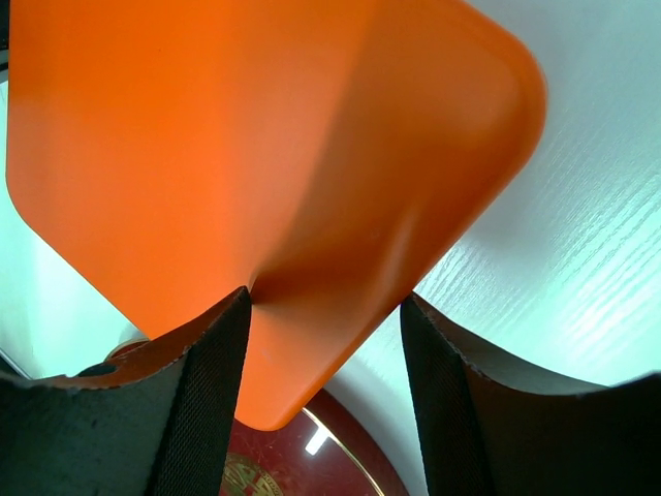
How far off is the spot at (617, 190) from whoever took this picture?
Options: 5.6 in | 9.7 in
5.6 in
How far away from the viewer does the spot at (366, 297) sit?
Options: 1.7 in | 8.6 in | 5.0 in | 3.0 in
5.0 in
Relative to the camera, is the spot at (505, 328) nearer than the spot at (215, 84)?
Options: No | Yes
No
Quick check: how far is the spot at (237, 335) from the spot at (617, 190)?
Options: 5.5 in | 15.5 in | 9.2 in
5.5 in
